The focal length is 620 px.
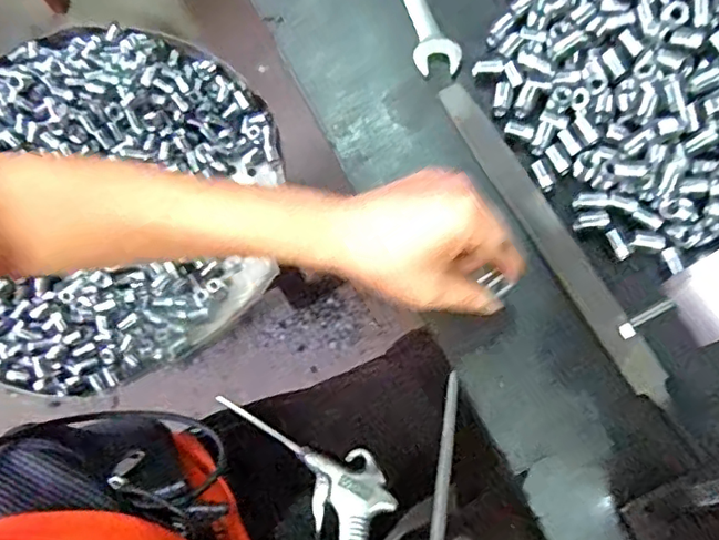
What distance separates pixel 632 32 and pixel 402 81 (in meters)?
0.162

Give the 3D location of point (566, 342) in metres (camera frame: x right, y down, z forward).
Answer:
(0.136, 0.048, 0.401)

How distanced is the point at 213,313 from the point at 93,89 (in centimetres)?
25.8

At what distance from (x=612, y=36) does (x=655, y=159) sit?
99 millimetres

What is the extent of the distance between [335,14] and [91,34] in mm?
354

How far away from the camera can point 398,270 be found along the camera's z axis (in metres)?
0.340

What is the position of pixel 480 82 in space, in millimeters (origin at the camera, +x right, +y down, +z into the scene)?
(88, -136, 458)

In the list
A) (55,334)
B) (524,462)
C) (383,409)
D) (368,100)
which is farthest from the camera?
(55,334)

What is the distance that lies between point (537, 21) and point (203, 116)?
359 mm

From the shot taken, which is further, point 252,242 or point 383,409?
point 383,409

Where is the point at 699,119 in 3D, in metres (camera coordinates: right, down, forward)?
(0.223, -0.098, 0.405)

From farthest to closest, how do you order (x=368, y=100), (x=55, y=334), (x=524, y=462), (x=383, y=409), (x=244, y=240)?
1. (x=55, y=334)
2. (x=383, y=409)
3. (x=368, y=100)
4. (x=524, y=462)
5. (x=244, y=240)

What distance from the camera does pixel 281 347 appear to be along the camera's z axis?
39.73 inches

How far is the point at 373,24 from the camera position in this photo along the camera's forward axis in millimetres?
484

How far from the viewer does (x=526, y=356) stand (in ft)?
1.318

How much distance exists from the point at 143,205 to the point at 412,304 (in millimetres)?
152

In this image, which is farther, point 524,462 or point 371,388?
point 371,388

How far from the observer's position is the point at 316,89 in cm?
46.8

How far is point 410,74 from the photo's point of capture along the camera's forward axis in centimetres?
46.8

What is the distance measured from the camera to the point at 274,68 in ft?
4.020

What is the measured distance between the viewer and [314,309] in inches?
40.08

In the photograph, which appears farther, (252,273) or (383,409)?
(252,273)

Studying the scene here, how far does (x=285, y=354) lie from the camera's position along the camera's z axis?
100.7 cm
